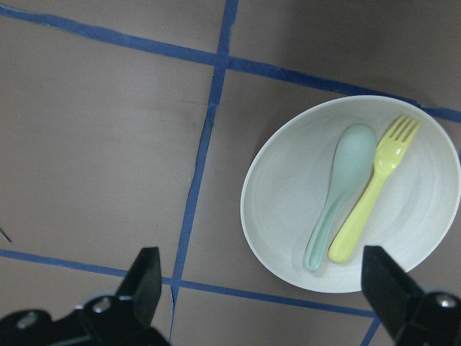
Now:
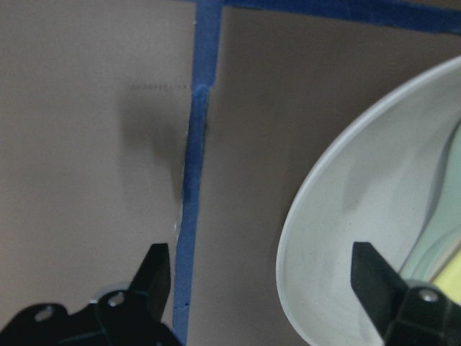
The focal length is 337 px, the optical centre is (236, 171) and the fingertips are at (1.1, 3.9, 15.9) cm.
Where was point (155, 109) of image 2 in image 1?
[189, 113]
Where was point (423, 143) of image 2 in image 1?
[323, 146]
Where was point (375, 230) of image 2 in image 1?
[300, 195]
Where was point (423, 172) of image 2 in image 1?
[325, 163]
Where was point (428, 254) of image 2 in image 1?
[329, 213]
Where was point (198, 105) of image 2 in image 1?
[210, 114]
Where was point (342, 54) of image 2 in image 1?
[281, 95]
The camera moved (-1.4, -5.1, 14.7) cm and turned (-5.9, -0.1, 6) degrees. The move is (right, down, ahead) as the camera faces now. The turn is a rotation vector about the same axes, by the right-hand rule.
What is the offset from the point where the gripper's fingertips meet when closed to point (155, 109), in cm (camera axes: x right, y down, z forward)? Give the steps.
In image 1: (189, 113)
Lens distortion: small
With the camera's turn undone = (189, 113) rotated by (5.9, 0.1, -6) degrees = (181, 82)
Parallax in y = 82 − 109 = -27 px
Pixels from centre = 82 − 171 = -89 px
Depth = (focal length × move down − pixels from centre × move ahead) / parallax = (337 × (-5.1) − (-89) × 14.7) / (-27) = (-1718.7 − (-1308.3)) / (-27) = -410.4 / (-27) = 15.2 cm
Right of the camera = (x − centre x) × depth / focal length = (155 − 236) × 15.2 / 337 = -3.7 cm
Down from the camera = (y − centre y) × depth / focal length = (109 − 171) × 15.2 / 337 = -2.8 cm
Offset = (right, down, depth) − fingertips = (-3.7, -2.8, 15.2) − (1.1, 3.9, 15.9) = (-4.8, -6.7, -0.7) cm
If I closed now, would that point be between the fingertips? no
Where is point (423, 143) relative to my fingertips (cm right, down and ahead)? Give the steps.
In image 1: (323, 146)
Lens distortion: small
With the camera's turn undone = (323, 146) rotated by (5.9, 0.1, -6) degrees = (320, 102)
Parallax in x = 320 − 423 = -103 px
Pixels from centre = 320 − 236 = 84 px
Depth = (focal length × move right − pixels from centre × move ahead) / parallax = (337 × (-1.4) − 84 × 14.7) / (-103) = (-471.8 − 1234.8) / (-103) = -1706.6 / (-103) = 16.6 cm
Right of the camera = (x − centre x) × depth / focal length = (423 − 236) × 16.6 / 337 = 9.2 cm
Down from the camera = (y − centre y) × depth / focal length = (143 − 171) × 16.6 / 337 = -1.4 cm
Offset = (right, down, depth) − fingertips = (9.2, -1.4, 16.6) − (1.1, 3.9, 15.9) = (8.1, -5.3, 0.7) cm
If I closed now, would that point be between the fingertips? no
